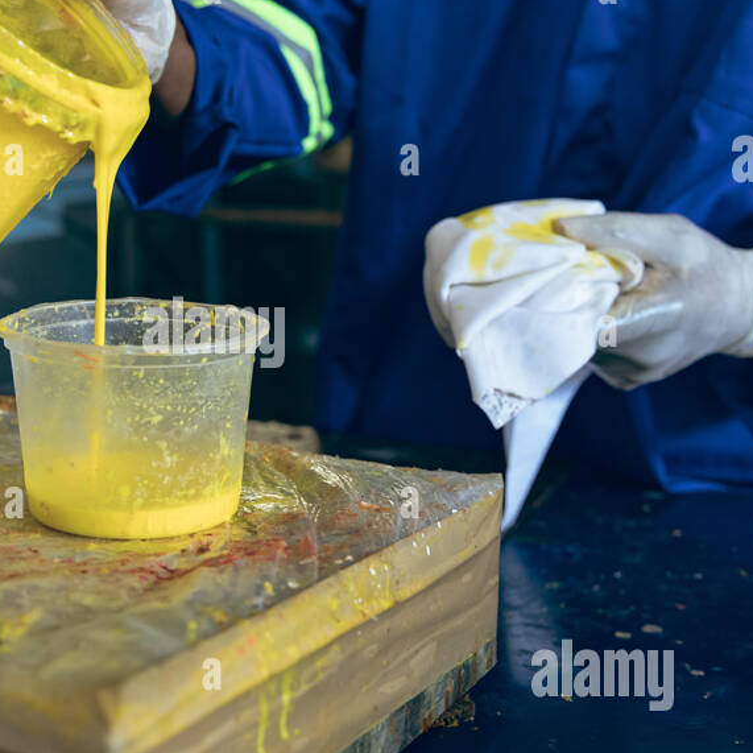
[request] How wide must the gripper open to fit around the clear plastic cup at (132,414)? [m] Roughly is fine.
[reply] Approx. 0.11 meters.
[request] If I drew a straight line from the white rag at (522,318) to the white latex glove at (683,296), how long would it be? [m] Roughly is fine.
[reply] Approx. 0.13 meters.
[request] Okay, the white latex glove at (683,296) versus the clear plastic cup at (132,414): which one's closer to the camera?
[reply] The clear plastic cup.
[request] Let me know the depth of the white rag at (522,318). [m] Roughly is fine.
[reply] Approx. 0.96 meters.
